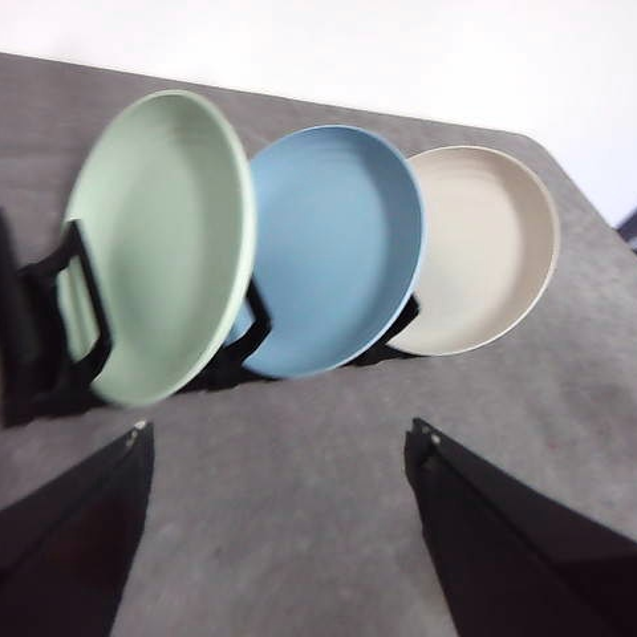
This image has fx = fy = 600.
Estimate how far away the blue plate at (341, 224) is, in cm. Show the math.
True size ≈ 19.0 cm
Opposite edges: (333, 367), (339, 126)
Size in pixels = √((339 − 333)² + (367 − 126)²) = 241 px
Distance from the camera = focal length × true size ÷ size in pixels = 600 × 19.0 ÷ 241 = 47.3 cm
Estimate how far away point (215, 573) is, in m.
0.389
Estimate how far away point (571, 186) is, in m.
1.025
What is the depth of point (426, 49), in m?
0.814
